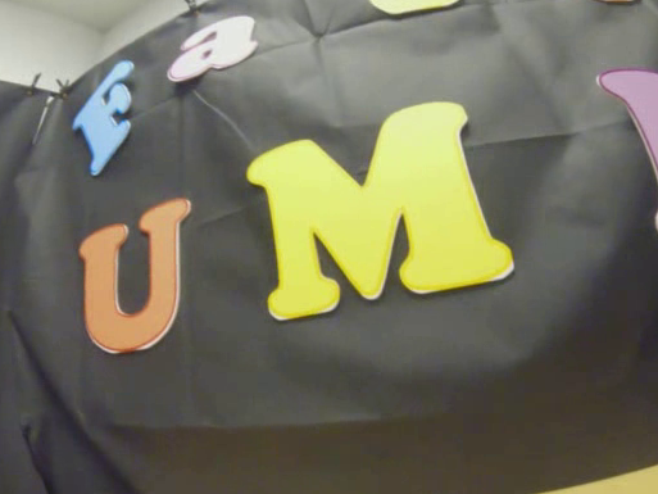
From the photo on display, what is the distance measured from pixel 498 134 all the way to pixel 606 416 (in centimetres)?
44.5

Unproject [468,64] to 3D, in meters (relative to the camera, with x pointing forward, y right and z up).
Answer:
(0.586, 0.221, 0.350)

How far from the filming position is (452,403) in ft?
1.490

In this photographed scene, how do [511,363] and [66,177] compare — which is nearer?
[511,363]

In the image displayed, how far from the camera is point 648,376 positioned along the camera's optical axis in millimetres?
371

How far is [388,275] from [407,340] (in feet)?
0.330

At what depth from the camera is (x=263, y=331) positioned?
1.897ft

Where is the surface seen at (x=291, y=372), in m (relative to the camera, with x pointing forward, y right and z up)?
(0.540, -0.052, -0.195)

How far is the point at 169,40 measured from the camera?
94.0 cm

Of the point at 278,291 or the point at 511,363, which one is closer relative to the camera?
the point at 511,363

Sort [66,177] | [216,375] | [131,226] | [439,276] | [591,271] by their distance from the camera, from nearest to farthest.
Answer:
1. [591,271]
2. [439,276]
3. [216,375]
4. [131,226]
5. [66,177]

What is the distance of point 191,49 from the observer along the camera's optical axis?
0.876 m

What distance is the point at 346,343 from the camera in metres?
0.529

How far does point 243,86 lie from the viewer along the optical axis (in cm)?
75.6

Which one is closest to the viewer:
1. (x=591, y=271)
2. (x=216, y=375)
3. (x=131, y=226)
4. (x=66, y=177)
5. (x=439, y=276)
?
(x=591, y=271)

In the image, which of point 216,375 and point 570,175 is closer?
point 570,175

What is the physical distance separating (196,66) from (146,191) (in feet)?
1.194

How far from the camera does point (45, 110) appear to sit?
3.667 ft

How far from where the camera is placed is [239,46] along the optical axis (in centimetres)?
80.9

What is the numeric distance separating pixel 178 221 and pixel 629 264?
2.309 ft

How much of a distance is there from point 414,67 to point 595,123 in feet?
1.008

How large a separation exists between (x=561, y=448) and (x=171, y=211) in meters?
0.764

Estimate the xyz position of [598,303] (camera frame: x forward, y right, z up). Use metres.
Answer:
(0.410, 0.320, -0.057)
